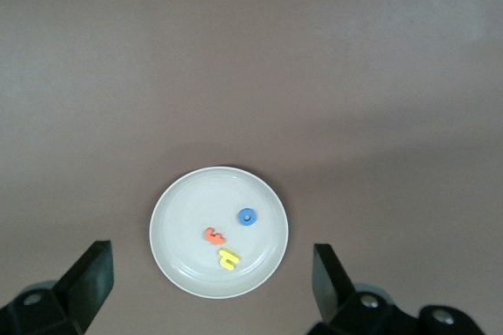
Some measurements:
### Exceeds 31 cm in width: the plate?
No

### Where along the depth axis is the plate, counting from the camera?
~51.0 cm

